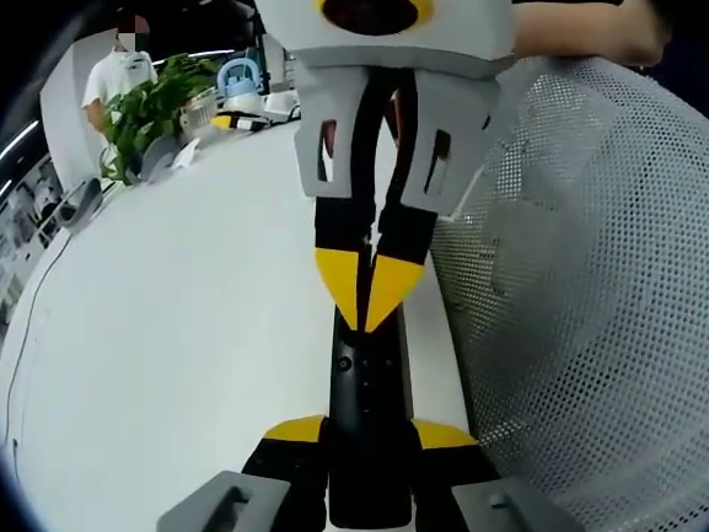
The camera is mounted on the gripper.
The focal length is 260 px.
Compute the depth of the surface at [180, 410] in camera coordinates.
11.9 centimeters.
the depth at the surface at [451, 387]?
12.7 centimeters.
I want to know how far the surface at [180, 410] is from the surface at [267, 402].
6.5 centimeters.
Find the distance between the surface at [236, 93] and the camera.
52.6 centimeters.
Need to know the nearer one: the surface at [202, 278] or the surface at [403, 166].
The surface at [403, 166].
